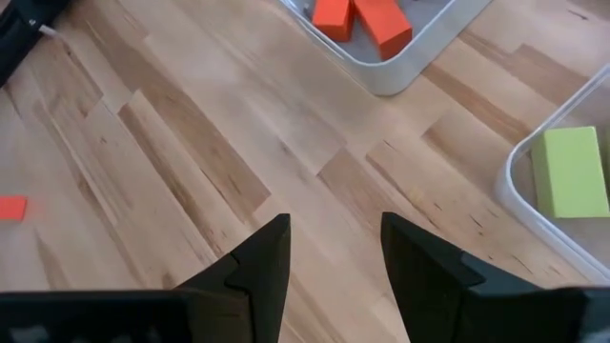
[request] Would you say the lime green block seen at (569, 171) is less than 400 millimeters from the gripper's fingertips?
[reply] Yes.
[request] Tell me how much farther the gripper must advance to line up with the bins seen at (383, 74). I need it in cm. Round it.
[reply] About 15 centimeters.
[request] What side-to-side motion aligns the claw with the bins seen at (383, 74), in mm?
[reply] 44 millimeters right.
